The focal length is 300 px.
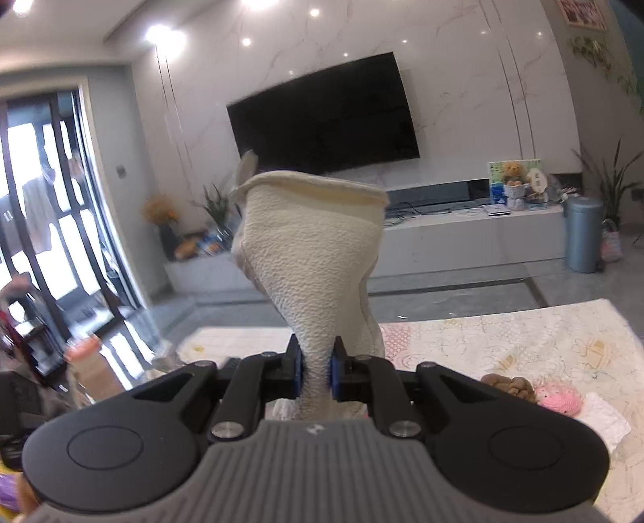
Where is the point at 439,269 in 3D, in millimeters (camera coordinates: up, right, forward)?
(11, 738, 1730)

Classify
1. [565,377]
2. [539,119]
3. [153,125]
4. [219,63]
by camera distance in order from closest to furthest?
[565,377]
[539,119]
[219,63]
[153,125]

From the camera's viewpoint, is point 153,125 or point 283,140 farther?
point 153,125

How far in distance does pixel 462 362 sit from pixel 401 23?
6.356 ft

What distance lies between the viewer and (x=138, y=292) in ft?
7.94

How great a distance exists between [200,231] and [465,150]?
222.0 centimetres

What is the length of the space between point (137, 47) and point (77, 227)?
176.6cm

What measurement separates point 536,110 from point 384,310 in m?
1.60

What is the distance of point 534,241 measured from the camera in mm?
1442

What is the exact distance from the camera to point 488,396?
6.4 centimetres

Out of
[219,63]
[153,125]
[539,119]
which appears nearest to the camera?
[539,119]

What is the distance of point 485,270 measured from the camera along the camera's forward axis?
158.8 cm

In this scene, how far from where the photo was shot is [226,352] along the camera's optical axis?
758 mm

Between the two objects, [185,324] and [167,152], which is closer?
[185,324]

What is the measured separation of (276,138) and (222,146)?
21.27 inches

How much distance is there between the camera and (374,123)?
5.338 ft

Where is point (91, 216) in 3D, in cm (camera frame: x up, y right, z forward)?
(52.7, -217.3, 224.9)

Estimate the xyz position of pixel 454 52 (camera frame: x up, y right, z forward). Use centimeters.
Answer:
(134.5, 83.6, 133.4)

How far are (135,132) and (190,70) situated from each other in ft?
2.74

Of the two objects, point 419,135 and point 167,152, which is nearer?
point 419,135

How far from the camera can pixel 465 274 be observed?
5.275 feet

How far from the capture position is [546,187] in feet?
4.68

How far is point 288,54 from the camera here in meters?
1.66
